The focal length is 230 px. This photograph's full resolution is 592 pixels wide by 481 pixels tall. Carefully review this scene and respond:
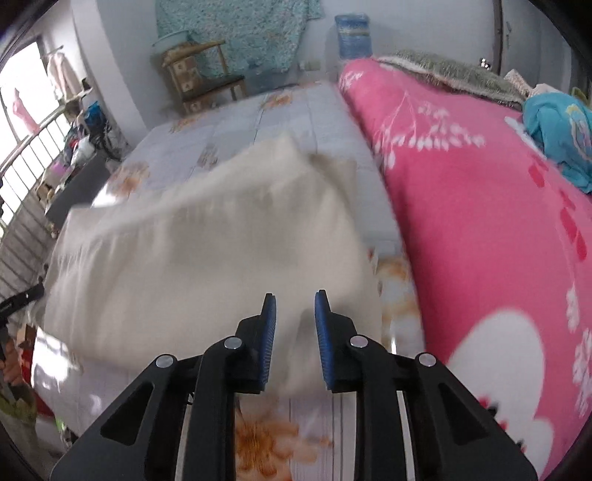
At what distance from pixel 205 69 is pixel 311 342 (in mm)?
2135

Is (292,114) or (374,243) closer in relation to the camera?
(374,243)

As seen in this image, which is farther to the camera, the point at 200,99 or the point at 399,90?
the point at 200,99

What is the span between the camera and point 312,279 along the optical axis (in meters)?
0.150

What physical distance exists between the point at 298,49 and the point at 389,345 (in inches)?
78.37

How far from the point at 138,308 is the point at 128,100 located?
1801 millimetres

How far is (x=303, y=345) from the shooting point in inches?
5.12

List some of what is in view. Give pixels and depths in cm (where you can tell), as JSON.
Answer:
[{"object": "blue garment", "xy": [559, 130]}, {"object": "pink floral blanket", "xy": [481, 222], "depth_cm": 14.8}, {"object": "wooden chair", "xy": [200, 81]}]

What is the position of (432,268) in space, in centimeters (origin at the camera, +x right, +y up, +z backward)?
(11.2, -1.9, -15.9)

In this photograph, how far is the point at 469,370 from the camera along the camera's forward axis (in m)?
0.099

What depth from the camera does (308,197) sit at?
175mm

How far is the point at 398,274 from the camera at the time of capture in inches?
6.29

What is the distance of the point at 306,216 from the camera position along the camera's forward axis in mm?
172

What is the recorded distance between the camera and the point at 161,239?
183mm

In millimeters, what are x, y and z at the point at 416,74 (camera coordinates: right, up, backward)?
(306, 421, -382)

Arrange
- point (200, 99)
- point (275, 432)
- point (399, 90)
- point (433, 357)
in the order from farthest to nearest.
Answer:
point (200, 99), point (399, 90), point (275, 432), point (433, 357)

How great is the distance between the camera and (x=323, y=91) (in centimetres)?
43.8
